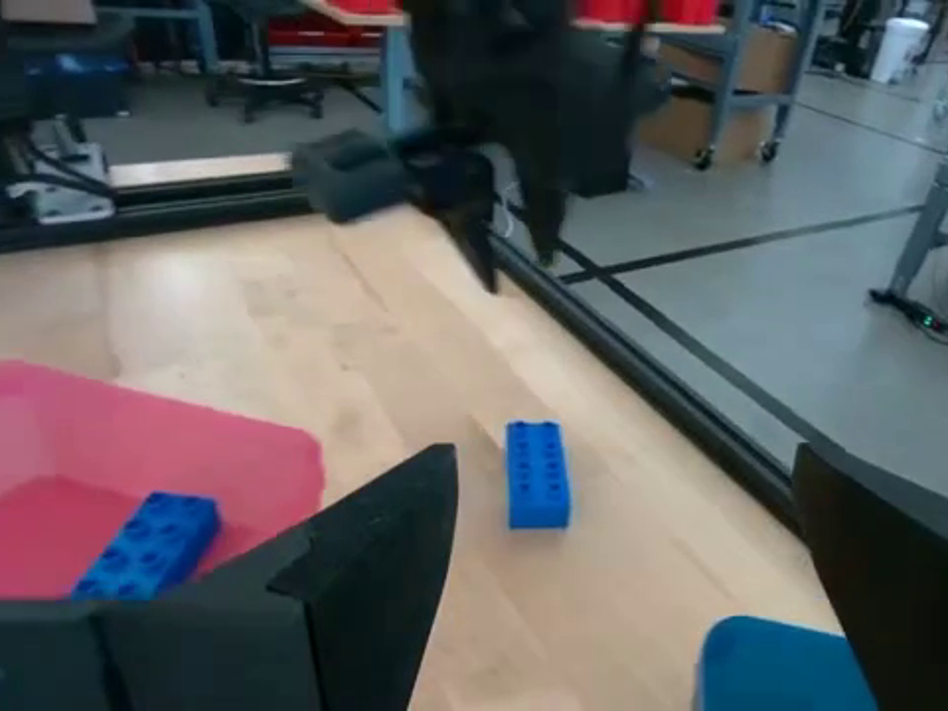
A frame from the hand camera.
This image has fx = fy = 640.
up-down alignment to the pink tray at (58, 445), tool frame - down by 9.7 cm
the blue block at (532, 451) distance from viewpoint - 35.8 cm
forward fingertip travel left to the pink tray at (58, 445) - 18.7 cm
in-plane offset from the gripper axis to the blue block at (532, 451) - left by 2.9 cm, down by 11.8 cm
